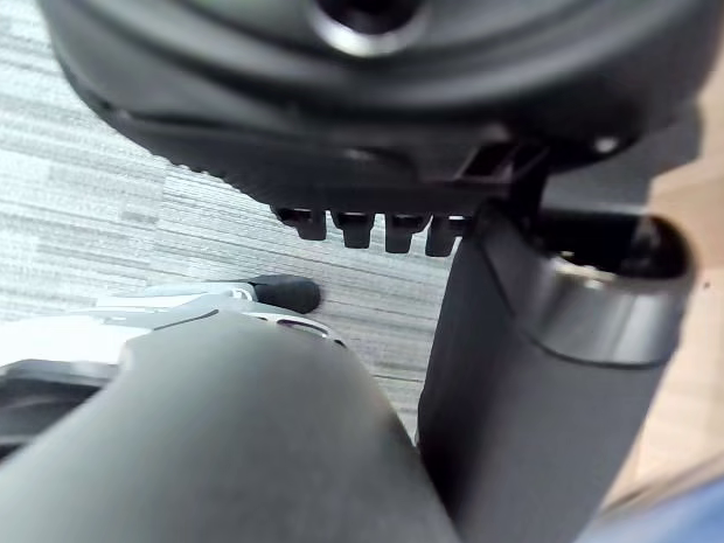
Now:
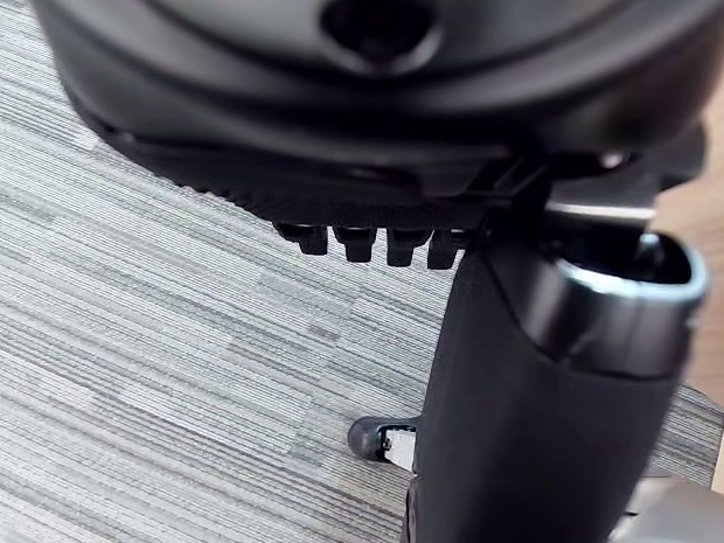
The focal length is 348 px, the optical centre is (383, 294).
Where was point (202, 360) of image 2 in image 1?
[12, 267]
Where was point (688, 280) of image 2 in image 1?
on the gripper
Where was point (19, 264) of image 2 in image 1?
out of view
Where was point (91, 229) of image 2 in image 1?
out of view
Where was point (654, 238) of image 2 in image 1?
on the gripper
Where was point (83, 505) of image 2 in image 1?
out of view
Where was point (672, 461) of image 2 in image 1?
hidden
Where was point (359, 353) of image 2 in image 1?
[183, 231]
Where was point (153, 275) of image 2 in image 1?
out of view
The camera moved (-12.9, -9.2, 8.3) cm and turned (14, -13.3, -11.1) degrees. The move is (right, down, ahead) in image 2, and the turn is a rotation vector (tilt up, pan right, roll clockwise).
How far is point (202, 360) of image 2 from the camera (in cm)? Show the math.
In image 1: (12, 267)
Lens distortion: small
Without the rotation = (12, 267) rotated by (-14, 13.3, 11.1) degrees = (157, 298)
Shift in y = 298 − 360 = -62 px
Pixels from centre = 298 − 294 = 4 px
Depth = (focal length × move down − pixels from centre × move ahead) ÷ shift = (348 × (-9.2) − 4 × 8.3) ÷ (-62) = (-3201.6 − 33.2) ÷ (-62) = -3234.8 ÷ (-62) = 52.2 cm
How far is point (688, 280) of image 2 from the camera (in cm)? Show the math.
In image 1: it moves with the camera, so can't triangulate
Depth by eye ≈ 4.5 cm
